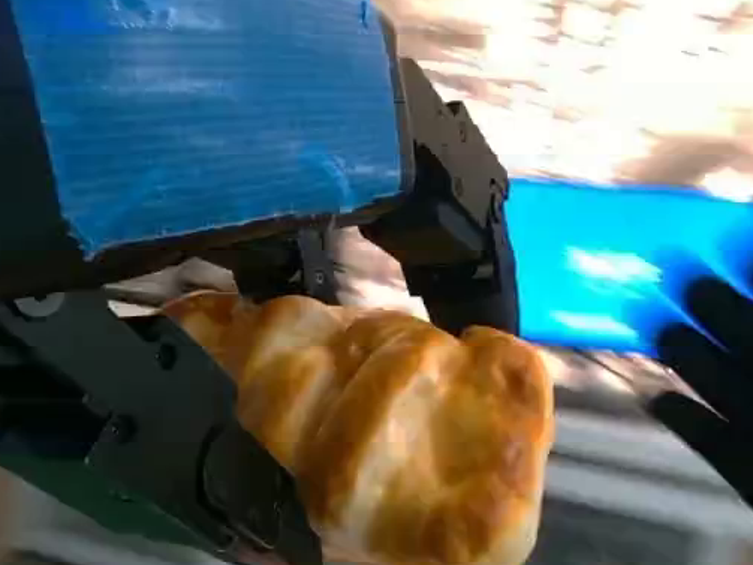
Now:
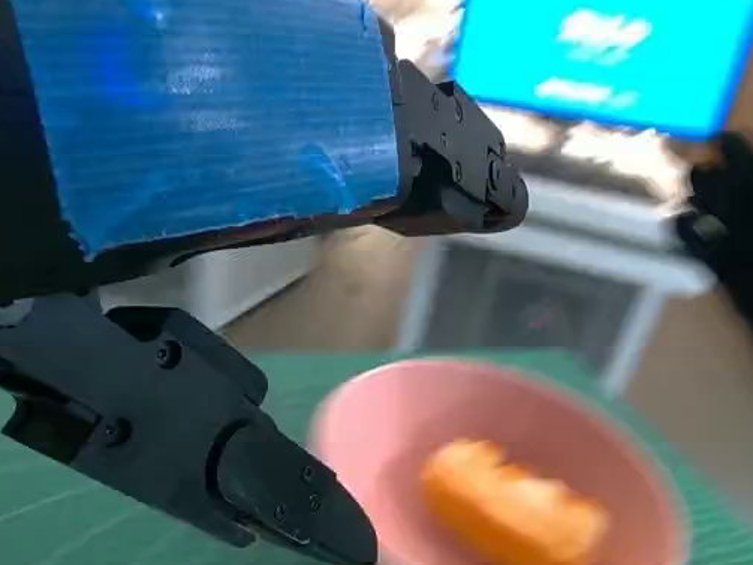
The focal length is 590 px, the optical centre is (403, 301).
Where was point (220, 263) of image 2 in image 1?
hidden
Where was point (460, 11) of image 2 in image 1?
hidden
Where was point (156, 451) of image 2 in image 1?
on the gripper
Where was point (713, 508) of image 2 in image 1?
out of view
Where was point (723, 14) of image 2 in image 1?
[720, 243]
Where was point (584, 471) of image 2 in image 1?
out of view
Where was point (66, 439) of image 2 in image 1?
on the gripper
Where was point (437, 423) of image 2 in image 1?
out of view
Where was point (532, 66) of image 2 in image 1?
[539, 299]
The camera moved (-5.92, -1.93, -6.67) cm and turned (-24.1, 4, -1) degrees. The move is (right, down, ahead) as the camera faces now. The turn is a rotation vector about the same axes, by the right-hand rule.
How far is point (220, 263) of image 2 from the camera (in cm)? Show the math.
In image 1: hidden, so can't triangulate
Estimated depth ≈ 156.7 cm
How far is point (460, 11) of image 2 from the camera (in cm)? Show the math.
In image 1: hidden, so can't triangulate
Estimated depth ≈ 112.8 cm
